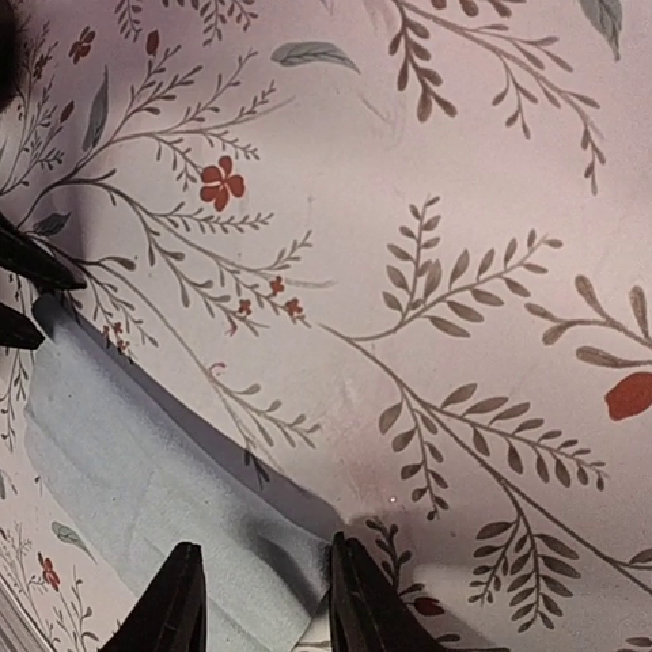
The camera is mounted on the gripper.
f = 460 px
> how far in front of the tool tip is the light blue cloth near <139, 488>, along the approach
It's 3.7 cm.
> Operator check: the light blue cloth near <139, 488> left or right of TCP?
Left.
